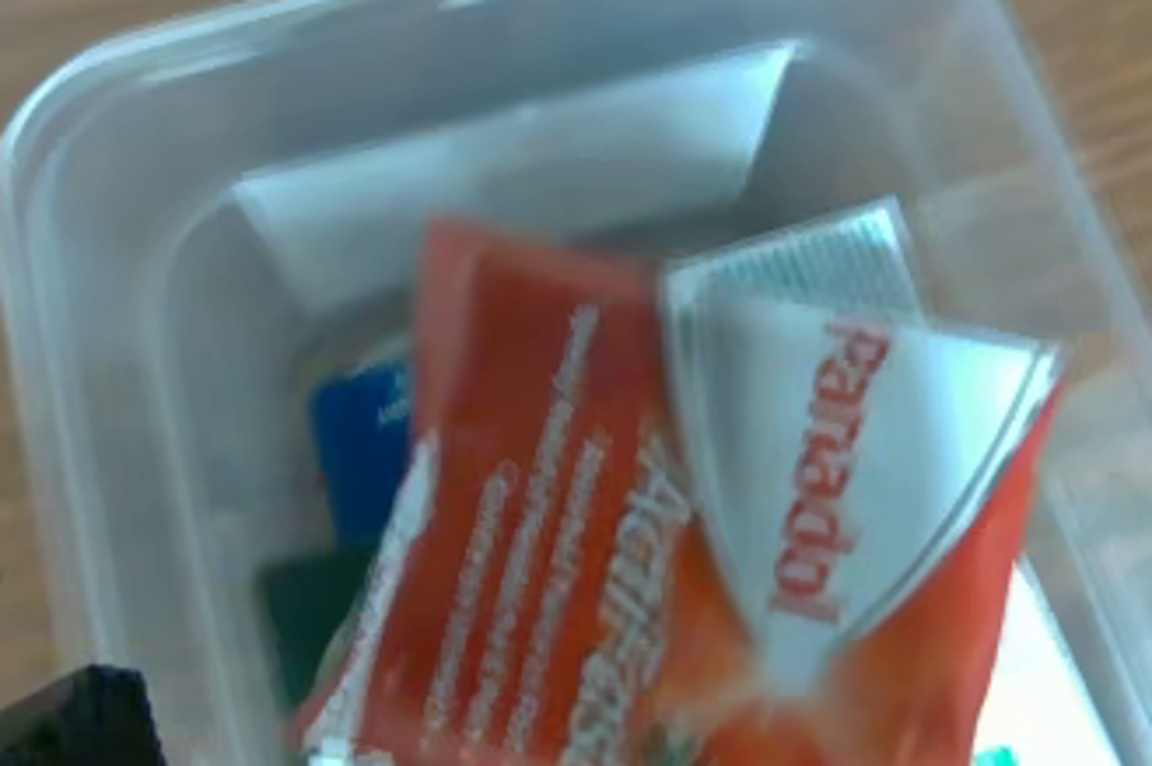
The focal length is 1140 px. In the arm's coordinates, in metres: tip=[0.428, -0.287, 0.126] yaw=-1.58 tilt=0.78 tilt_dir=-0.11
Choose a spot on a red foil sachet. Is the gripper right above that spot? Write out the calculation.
Red foil sachet: at (558, 634)
Going straight down, the gripper lands at: (619, 710)
Error right in the picture: about -0.008 m
Error up in the picture: about 0.010 m
Picture right, in the arm's axes = (cos(yaw), sin(yaw)) = (cos(-1.58), sin(-1.58)) = (-0.009, -1.000)
Picture up, in the arm's axes = (-sin(yaw), cos(yaw)) = (1.000, -0.009)
Move = error right * picture right + error up * picture up = -0.008 * (-0.009, -1.000) + 0.010 * (1.000, -0.009) = (0.010, 0.008) m
New position = tip + move = (0.428, -0.287) + (0.010, 0.008) = (0.438, -0.279) m
Distance to move = sqrt(0.010^2 + 0.008^2) = 0.013 m
Lined up (within 0.02 m)? 0.013 < 0.02, so yes
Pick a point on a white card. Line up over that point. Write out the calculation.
White card: at (558, 180)
Going straight down, the gripper lands at: (619, 710)
Error right in the picture: about -0.011 m
Error up in the picture: about 0.092 m
Picture right, in the arm's axes = (cos(yaw), sin(yaw)) = (cos(-1.58), sin(-1.58)) = (-0.009, -1.000)
Picture up, in the arm's axes = (-sin(yaw), cos(yaw)) = (1.000, -0.009)
Move = error right * picture right + error up * picture up = -0.011 * (-0.009, -1.000) + 0.092 * (1.000, -0.009) = (0.092, 0.010) m
New position = tip + move = (0.428, -0.287) + (0.092, 0.010) = (0.520, -0.277) m
Distance to move = sqrt(0.092^2 + 0.010^2) = 0.093 m
Lined up before moving (within 0.02 m)? 0.093 >= 0.02, so no
